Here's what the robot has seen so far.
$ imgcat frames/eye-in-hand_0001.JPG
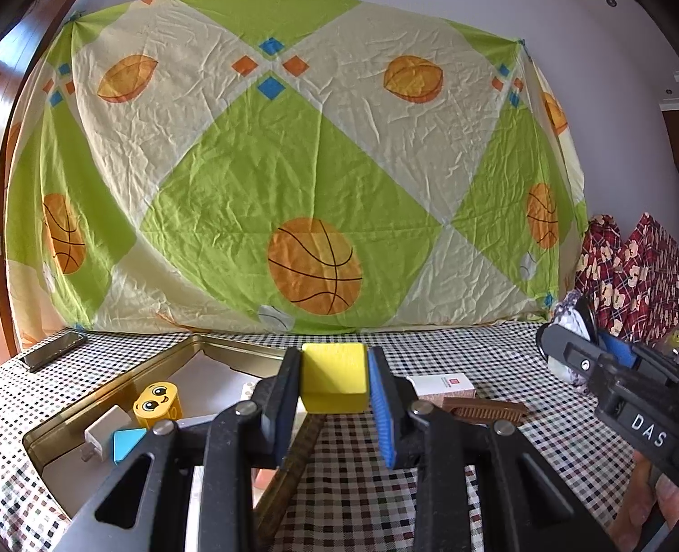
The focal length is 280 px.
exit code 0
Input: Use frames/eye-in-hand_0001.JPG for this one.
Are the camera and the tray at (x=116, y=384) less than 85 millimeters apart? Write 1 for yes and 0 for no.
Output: 0
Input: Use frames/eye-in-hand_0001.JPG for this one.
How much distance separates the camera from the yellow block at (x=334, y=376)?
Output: I'd say 102 millimeters.
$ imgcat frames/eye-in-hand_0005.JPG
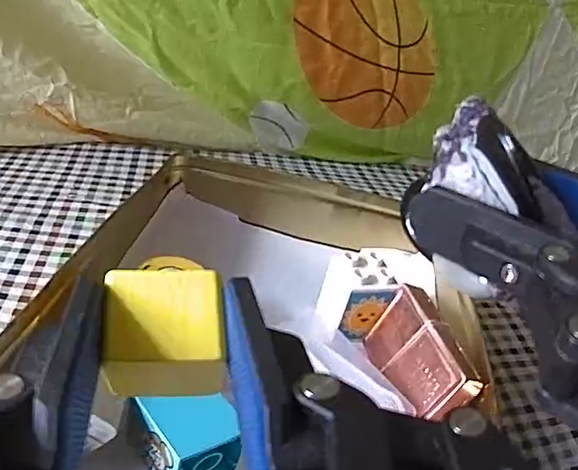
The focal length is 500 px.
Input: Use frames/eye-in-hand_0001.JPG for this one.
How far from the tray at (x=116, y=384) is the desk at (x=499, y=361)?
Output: About 531 millimeters.
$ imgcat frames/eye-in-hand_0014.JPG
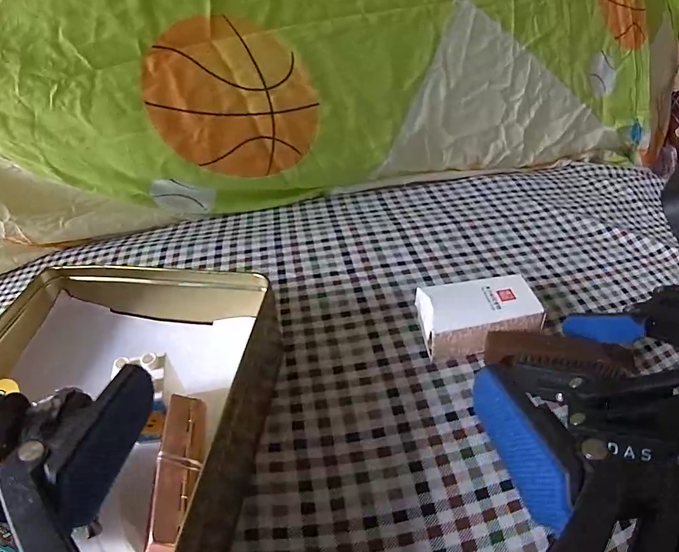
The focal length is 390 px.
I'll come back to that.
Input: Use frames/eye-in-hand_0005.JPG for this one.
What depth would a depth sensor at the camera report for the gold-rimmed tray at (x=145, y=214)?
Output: Roughly 305 millimeters from the viewpoint.
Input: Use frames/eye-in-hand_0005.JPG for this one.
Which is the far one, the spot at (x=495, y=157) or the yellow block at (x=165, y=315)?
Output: The more distant is the spot at (x=495, y=157).
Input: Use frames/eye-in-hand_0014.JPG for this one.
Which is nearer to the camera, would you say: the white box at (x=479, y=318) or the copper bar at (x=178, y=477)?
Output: The copper bar, it seems.
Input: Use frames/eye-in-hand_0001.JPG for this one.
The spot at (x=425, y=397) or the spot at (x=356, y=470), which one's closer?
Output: the spot at (x=356, y=470)
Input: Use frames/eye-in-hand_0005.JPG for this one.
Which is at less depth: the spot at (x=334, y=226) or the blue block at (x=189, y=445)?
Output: the blue block at (x=189, y=445)
